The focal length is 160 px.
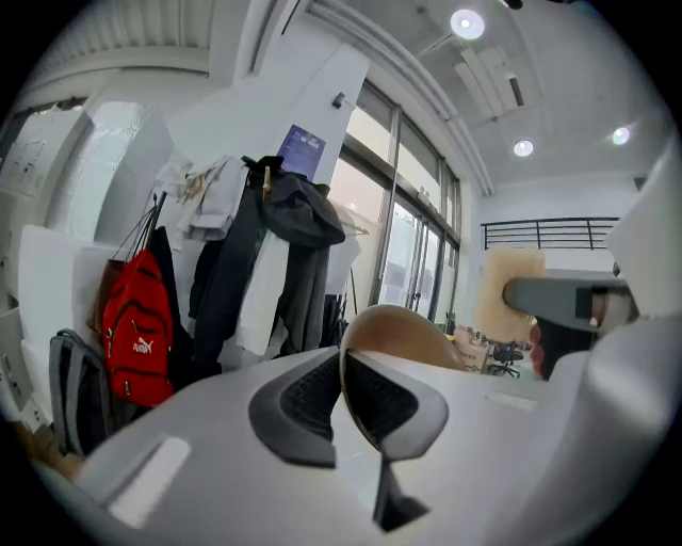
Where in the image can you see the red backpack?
(136, 330)

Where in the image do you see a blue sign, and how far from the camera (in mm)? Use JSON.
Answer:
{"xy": [305, 150], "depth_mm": 1034}

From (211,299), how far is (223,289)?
0.186ft

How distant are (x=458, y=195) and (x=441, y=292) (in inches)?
112.35

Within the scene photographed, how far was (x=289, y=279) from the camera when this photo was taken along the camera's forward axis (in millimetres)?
690

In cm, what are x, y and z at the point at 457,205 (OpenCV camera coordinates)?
(318.1, -172.4, 354.7)

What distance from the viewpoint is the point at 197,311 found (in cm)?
51.9

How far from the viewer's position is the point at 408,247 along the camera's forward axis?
7.687ft

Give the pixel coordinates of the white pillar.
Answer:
(278,107)

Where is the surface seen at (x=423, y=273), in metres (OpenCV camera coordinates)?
(1.422, 0.067, 2.505)

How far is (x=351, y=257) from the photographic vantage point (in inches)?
38.58

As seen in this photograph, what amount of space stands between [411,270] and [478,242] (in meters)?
3.253

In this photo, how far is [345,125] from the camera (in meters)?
1.214

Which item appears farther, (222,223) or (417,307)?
(417,307)

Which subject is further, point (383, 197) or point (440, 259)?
point (440, 259)

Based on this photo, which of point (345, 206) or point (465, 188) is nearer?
point (345, 206)

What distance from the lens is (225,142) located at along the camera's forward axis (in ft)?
2.455

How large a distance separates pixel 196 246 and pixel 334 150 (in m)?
1.224

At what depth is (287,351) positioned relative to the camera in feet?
2.395

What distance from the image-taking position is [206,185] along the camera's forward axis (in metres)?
0.501
